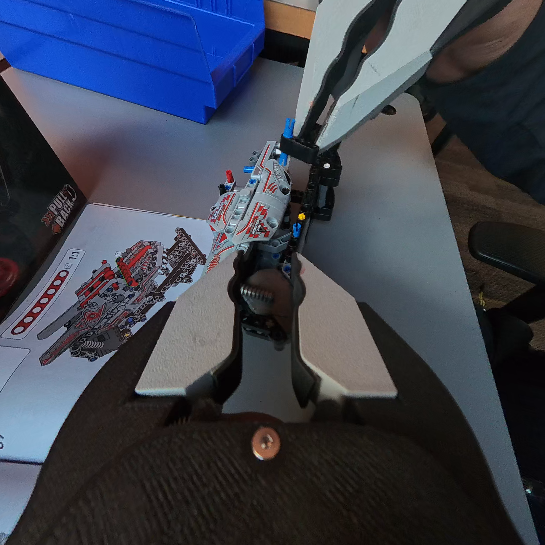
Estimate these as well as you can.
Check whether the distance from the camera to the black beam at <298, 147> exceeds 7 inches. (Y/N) N
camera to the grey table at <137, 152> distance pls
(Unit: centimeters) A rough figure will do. It's 27 centimeters away.
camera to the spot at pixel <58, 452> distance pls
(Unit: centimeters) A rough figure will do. Estimated at 5 centimeters.
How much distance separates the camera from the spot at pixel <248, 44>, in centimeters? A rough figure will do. Roughly 32 centimeters.
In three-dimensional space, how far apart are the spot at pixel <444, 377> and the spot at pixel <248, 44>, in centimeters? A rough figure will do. 44 centimeters or so.
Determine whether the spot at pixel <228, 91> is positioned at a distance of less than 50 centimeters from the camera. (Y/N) Y
